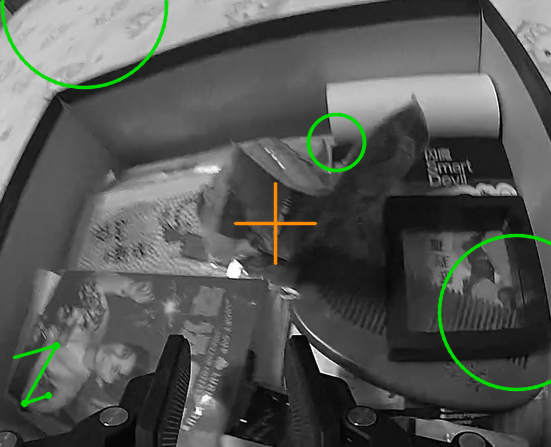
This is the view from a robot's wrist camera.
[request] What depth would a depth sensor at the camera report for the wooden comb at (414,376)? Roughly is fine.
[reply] It's roughly 133 millimetres from the lens.
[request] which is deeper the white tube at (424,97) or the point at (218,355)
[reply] My answer is the white tube at (424,97).
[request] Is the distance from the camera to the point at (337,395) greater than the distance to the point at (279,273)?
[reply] no
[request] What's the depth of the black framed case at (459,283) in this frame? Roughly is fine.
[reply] Close to 153 millimetres.
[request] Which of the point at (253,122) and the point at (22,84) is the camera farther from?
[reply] Probably the point at (22,84).
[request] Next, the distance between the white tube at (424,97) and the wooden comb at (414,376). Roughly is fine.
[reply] Estimated: 143 millimetres.
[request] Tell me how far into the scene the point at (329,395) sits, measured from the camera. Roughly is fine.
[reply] 88 millimetres or so.
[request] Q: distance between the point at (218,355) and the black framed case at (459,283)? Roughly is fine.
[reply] It comes to 110 millimetres.
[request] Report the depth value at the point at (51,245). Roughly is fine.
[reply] The depth is 226 millimetres.
